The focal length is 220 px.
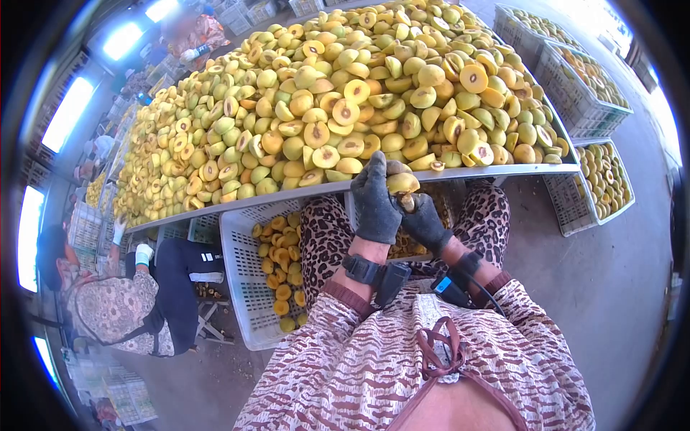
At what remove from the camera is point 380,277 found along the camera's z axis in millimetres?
322

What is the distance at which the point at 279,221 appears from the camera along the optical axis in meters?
0.888

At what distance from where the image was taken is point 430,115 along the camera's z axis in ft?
1.382

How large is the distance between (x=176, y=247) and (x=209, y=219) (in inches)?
13.08

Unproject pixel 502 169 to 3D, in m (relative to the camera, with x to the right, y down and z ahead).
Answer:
(0.336, -0.120, 0.400)

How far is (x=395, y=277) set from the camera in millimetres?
310

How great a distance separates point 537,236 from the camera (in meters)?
0.693

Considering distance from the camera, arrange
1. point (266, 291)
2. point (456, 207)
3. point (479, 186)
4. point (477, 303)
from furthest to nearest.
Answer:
point (266, 291), point (456, 207), point (479, 186), point (477, 303)

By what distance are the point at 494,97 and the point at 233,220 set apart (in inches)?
36.71

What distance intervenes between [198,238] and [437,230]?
1.026 meters

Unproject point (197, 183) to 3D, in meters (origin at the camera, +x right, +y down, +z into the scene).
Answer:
(-0.491, -0.124, 0.569)

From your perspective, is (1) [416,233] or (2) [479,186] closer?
(1) [416,233]

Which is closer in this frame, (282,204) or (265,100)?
(265,100)

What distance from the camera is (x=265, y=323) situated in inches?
28.83

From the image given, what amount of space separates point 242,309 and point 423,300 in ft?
2.025

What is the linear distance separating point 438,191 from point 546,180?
58.8 centimetres

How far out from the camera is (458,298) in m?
0.332

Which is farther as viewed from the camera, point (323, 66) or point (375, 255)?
point (323, 66)

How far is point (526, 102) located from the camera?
0.379 metres

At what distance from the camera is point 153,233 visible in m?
0.891

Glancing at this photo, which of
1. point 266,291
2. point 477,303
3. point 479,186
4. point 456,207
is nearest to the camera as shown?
point 477,303

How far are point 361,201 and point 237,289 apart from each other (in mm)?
593

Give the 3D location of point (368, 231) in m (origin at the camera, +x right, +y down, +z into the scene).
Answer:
(0.024, 0.014, 0.327)
